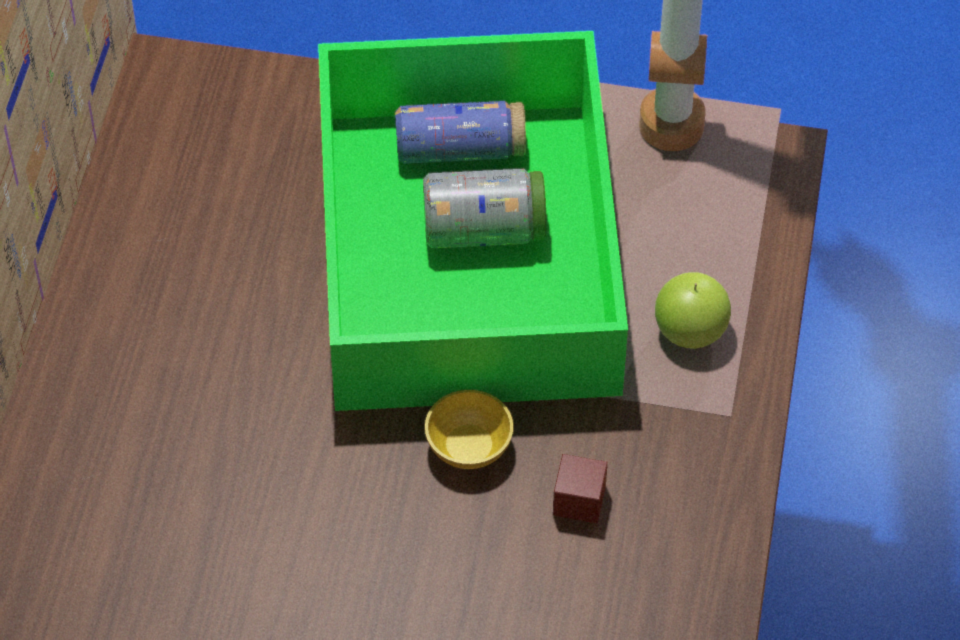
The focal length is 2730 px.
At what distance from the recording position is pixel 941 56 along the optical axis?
409.5 centimetres

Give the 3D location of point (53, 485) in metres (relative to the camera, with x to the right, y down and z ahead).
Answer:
(-0.435, 0.169, 2.786)

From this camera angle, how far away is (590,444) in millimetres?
2815

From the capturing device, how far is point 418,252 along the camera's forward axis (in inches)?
116.29

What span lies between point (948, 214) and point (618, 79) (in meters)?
0.531

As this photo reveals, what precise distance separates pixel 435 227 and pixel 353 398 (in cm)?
21.3

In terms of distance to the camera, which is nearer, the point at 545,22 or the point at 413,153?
the point at 413,153

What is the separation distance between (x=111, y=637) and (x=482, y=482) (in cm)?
40.6

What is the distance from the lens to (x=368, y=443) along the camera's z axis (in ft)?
9.238

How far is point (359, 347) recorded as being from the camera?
274.7cm

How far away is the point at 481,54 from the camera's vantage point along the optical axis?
2988mm

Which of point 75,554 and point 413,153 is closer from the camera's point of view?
point 75,554

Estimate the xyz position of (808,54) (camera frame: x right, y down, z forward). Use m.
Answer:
(0.493, -0.398, 4.097)

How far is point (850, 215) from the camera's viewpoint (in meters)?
3.921

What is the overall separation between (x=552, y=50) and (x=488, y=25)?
1.152 metres

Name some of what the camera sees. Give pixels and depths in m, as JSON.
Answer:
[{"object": "bowl", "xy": [469, 429], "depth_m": 2.821}, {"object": "cube", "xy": [579, 488], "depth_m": 2.730}]

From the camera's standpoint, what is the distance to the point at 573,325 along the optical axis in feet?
9.037
